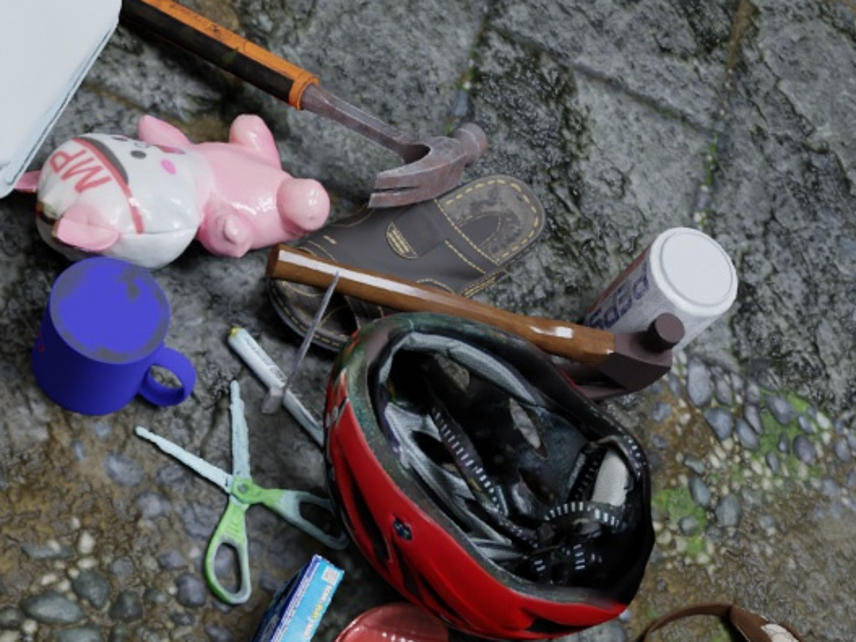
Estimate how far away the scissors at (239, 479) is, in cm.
106.7
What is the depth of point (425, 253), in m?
1.127
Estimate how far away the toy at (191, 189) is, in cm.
108.2
